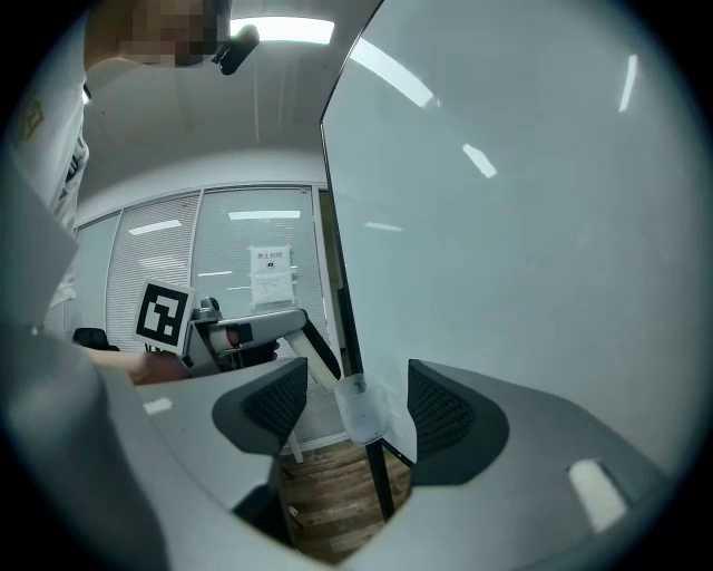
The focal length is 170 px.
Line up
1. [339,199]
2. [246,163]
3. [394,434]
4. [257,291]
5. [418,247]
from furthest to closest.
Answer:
[246,163] > [257,291] > [339,199] > [394,434] > [418,247]

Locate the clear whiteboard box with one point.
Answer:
(362, 410)

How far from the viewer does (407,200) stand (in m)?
0.174

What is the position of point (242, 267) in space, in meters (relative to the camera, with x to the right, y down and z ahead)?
(-0.902, -0.123, 1.172)

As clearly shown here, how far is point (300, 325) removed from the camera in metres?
0.185

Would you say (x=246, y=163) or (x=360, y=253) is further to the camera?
(x=246, y=163)

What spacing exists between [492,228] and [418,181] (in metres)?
0.093

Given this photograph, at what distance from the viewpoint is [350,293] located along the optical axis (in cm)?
32.6

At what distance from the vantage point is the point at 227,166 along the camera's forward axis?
1255mm

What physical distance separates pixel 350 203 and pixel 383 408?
356mm

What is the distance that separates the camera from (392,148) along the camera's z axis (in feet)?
0.587

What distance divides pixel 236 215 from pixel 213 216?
0.724 ft

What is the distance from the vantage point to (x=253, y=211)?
1.283 meters

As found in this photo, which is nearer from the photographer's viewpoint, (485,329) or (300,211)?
(485,329)

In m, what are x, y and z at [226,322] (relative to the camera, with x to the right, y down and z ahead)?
(-0.131, 0.040, 0.142)

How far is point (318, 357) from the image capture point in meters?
0.196

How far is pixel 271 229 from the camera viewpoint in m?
1.307

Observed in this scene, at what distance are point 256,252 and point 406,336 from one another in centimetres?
137.4
